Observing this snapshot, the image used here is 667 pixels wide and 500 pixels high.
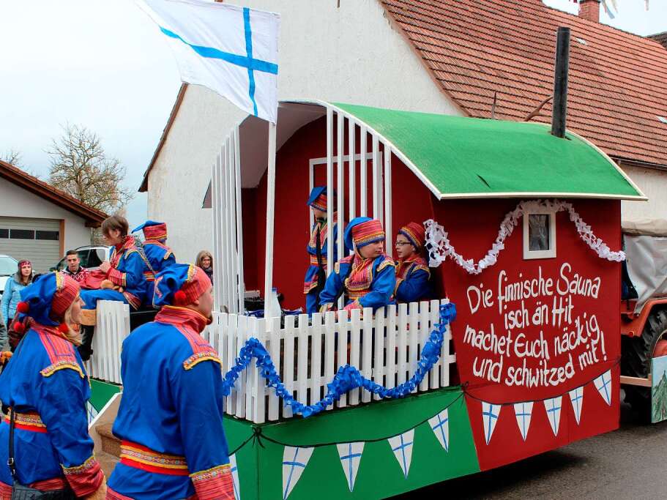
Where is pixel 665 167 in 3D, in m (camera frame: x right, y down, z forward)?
(6.47, -1.61, 14.81)

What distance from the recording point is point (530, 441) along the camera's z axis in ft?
21.3

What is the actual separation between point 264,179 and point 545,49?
1035 cm

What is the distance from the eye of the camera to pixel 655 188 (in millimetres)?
14913

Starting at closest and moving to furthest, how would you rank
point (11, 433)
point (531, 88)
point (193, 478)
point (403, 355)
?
point (193, 478) < point (11, 433) < point (403, 355) < point (531, 88)

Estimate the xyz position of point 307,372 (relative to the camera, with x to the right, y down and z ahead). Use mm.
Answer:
(-171, 798, 4917)

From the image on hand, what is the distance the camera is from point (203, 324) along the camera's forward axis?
10.4ft

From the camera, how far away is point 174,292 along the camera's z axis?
309cm

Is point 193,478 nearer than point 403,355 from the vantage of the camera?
Yes

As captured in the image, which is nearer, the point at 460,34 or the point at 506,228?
the point at 506,228

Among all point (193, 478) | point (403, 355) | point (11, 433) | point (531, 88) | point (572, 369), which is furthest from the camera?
point (531, 88)

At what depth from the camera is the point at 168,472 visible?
298 centimetres

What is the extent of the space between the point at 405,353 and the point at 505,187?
1.65m

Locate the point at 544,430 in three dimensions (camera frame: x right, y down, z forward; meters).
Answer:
(1.83, 1.56, 6.60)

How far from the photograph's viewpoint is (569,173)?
23.2 ft

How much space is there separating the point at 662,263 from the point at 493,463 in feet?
13.0

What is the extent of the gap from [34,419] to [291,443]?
1743 millimetres

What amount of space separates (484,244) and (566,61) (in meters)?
2.96

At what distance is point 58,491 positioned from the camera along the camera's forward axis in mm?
3499

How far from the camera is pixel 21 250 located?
26.3 metres

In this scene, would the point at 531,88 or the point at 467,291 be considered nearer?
the point at 467,291

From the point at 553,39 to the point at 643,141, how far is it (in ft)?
12.0

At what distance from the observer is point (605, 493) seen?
249 inches
